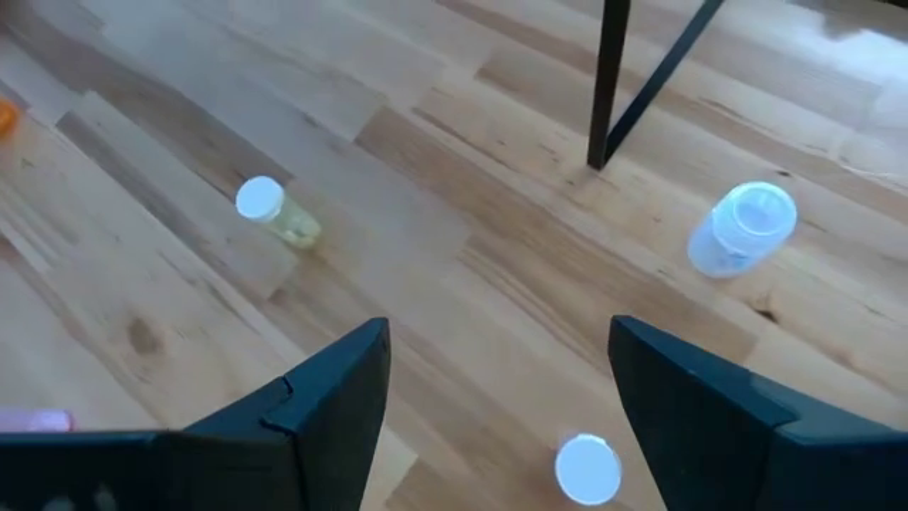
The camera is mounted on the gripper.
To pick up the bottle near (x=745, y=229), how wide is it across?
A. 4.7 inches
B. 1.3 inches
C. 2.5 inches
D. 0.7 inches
B
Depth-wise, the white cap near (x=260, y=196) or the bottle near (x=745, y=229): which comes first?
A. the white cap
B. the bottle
B
